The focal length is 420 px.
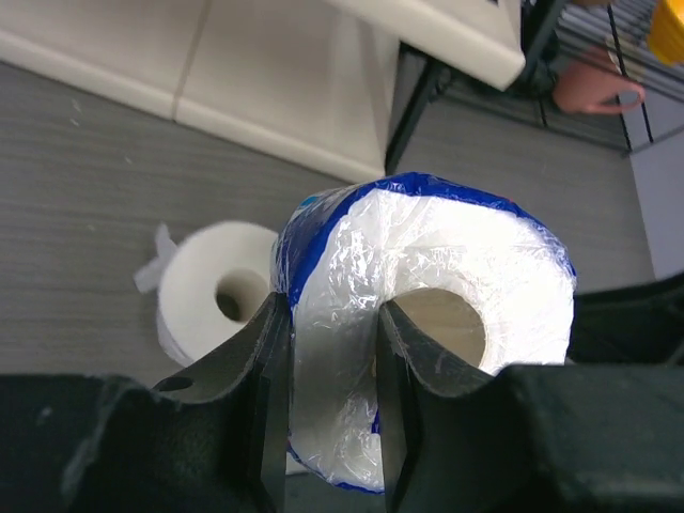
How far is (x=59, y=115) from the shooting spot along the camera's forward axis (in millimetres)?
377

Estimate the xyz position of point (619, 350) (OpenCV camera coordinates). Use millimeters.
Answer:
(167, 55, 251)

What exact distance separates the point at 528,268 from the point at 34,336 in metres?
0.365

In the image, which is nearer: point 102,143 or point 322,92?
point 102,143

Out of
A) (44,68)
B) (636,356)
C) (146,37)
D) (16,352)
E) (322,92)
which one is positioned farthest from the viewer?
(322,92)

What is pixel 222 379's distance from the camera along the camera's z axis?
7.7 cm

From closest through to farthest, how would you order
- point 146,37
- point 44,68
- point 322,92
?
point 44,68
point 146,37
point 322,92

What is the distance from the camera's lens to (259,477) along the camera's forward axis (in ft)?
0.282

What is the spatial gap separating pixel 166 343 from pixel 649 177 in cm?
80.9

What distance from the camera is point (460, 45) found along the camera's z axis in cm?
28.6

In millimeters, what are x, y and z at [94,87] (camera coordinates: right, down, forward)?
(-230, -159, 384)

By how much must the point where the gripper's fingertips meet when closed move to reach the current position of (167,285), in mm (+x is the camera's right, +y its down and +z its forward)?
(-111, -1, 122)

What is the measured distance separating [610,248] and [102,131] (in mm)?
695

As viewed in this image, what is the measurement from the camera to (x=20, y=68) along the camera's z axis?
1.228ft

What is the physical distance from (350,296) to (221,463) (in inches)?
2.90

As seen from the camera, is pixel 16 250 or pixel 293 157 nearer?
pixel 16 250

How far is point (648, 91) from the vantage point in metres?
0.738

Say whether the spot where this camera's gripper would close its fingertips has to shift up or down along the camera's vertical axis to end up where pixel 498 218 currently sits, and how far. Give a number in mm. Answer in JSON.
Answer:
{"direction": "up", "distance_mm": 31}

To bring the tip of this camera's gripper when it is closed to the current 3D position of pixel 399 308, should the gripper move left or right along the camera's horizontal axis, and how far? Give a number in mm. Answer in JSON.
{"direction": "right", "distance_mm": 21}

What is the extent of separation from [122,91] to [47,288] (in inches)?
7.46

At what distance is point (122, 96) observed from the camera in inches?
15.41

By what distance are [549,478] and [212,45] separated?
0.484 metres

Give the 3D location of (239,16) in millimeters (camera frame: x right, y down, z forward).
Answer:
(-112, -262, 450)

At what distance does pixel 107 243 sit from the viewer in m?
0.367

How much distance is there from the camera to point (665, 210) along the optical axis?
70.5 centimetres

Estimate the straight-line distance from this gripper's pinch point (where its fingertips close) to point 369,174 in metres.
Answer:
0.340

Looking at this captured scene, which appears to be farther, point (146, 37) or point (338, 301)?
point (146, 37)
